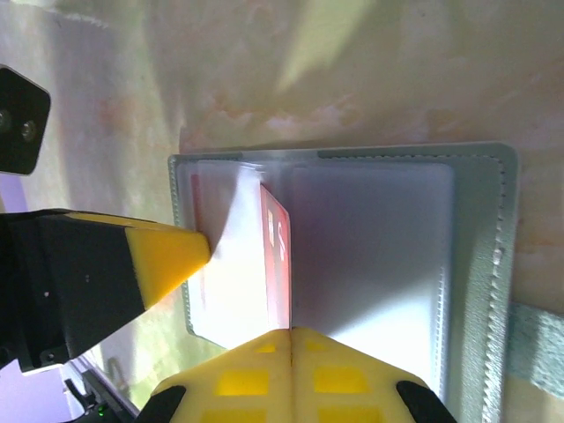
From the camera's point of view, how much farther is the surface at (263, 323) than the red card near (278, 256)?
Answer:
3.9 centimetres.
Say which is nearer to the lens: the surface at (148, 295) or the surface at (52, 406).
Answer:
The surface at (148, 295).
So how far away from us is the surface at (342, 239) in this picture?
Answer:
11.9 centimetres.
